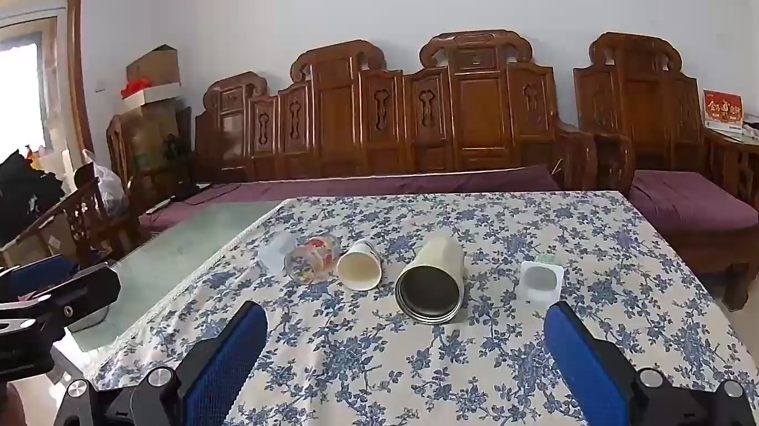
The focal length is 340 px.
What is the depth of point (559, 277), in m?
0.44
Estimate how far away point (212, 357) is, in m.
0.08
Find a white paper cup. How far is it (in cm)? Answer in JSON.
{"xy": [359, 268], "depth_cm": 54.3}
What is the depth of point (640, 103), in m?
1.26
